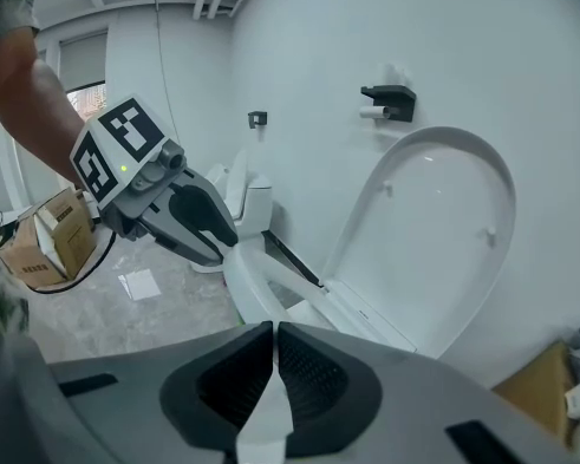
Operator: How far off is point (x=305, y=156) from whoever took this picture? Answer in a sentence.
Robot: The z-distance from the camera to point (x=305, y=156) is 107.0 cm.
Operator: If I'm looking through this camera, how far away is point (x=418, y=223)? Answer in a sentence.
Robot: The z-distance from the camera to point (x=418, y=223) is 38.4 cm.
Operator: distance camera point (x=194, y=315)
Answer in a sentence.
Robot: Measured from the camera, point (x=194, y=315) is 93.4 cm away.
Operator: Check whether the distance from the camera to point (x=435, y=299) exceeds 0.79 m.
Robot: No.
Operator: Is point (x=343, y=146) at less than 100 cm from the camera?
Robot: Yes.
